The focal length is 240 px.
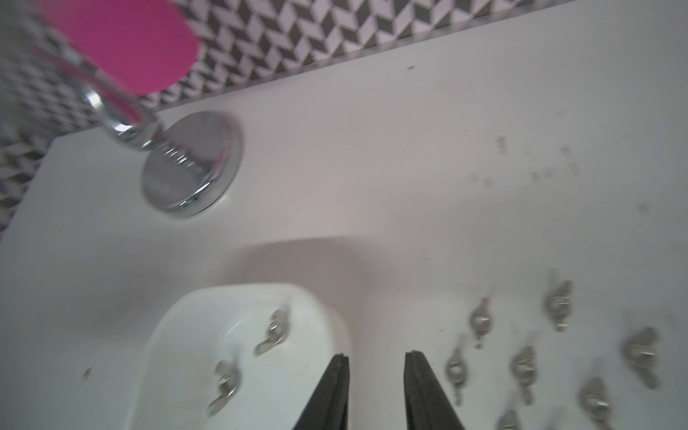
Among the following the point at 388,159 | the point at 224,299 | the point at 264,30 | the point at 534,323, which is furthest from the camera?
the point at 264,30

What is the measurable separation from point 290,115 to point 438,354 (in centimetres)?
30.3

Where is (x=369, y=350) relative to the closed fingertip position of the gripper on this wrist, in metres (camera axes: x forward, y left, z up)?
(0.105, -0.011, -0.050)

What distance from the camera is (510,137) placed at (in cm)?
23.8

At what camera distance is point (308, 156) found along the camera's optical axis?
28.8 centimetres

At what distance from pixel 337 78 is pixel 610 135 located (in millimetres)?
293

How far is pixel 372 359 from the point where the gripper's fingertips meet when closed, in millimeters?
117

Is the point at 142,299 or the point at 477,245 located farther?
the point at 142,299

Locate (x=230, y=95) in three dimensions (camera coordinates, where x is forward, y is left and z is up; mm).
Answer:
(364, 181, 176)

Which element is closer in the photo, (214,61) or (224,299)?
(224,299)

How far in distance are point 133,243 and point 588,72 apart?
1.791ft

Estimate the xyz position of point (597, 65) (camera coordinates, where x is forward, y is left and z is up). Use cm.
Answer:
(24.2, -24.9, 14.5)

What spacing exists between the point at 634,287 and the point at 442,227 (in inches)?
5.38

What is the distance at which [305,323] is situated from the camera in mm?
215

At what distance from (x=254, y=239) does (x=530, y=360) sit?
0.869 feet

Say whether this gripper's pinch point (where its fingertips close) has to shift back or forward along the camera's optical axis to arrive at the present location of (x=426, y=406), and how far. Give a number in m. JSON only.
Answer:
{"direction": "back", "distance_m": 0.031}

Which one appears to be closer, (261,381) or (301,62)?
(261,381)

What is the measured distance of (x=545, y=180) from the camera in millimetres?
217

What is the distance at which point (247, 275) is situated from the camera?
254 mm

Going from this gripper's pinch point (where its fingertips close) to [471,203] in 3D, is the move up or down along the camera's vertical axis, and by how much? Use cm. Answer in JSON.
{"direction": "up", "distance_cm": 6.5}

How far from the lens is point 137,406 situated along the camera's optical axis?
0.191 metres

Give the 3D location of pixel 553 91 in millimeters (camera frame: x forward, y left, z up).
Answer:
(244, -206, 121)

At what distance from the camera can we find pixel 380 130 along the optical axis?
0.277 meters

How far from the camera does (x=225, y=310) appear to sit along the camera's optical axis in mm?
225

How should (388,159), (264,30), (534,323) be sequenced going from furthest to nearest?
(264,30)
(388,159)
(534,323)

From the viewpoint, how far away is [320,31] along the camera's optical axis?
0.315 meters

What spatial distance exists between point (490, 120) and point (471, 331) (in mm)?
194
